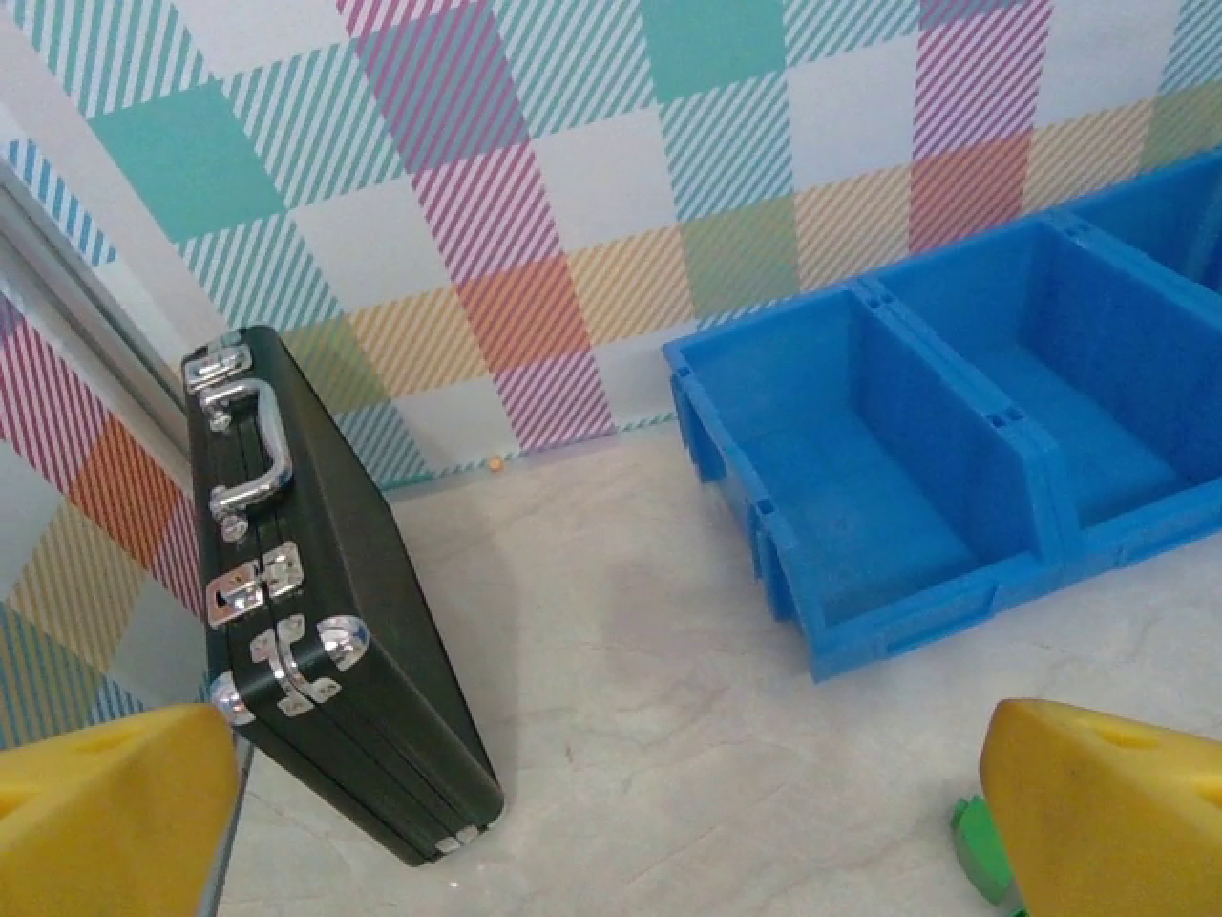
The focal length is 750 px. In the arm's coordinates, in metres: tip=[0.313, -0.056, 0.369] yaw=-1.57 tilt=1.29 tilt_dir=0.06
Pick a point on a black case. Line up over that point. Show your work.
Black case: at (325, 631)
Going straight down, the gripper lands: below the picture
Error right in the picture ~ -0.140 m
Error up in the picture ~ 0.128 m
Picture right, in the arm's axes = (cos(yaw), sin(yaw)) = (cos(-1.57), sin(-1.57)) = (0.001, -1.000)
Picture up, in the arm's axes = (-sin(yaw), cos(yaw)) = (1.000, 0.001)
Move = error right * picture right + error up * picture up = -0.140 * (0.001, -1.000) + 0.128 * (1.000, 0.001) = (0.128, 0.140) m
Goal = tip + move = (0.313, -0.056) + (0.128, 0.140) = (0.441, 0.084) m
Length of the move = sqrt(0.128**2 + 0.140**2) = 0.190 m
Lined up to begin with (within 0.02 m)? 0.190 >= 0.02, so no
